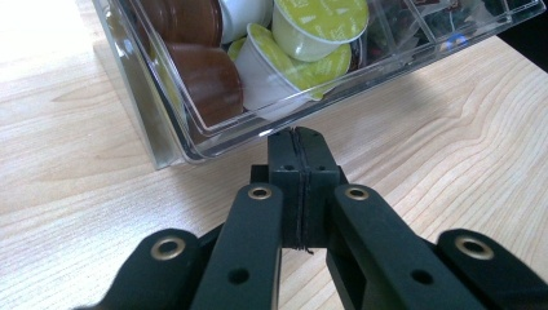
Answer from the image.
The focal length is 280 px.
- The spot at x=504, y=288 or the spot at x=141, y=54: which one is nearer the camera?
(A) the spot at x=504, y=288
(B) the spot at x=141, y=54
- (A) the spot at x=504, y=288
- Determine the additional camera distance of the spot at x=29, y=31 over the spot at x=341, y=211.
(A) 282 mm
(B) 197 mm
(C) 137 mm
- (C) 137 mm
- What is the direct line distance between the spot at x=141, y=54 and the spot at x=29, y=31?
(A) 403 mm
(B) 186 mm
- (B) 186 mm
- What depth would a depth sensor at the camera report for the spot at x=354, y=30?
(A) 141 mm
(B) 73 mm
(C) 274 mm
(D) 532 mm
- (A) 141 mm
- Is the spot at x=179, y=29 more than 200 mm from where the picture was taken?
(A) No
(B) Yes
- (A) No
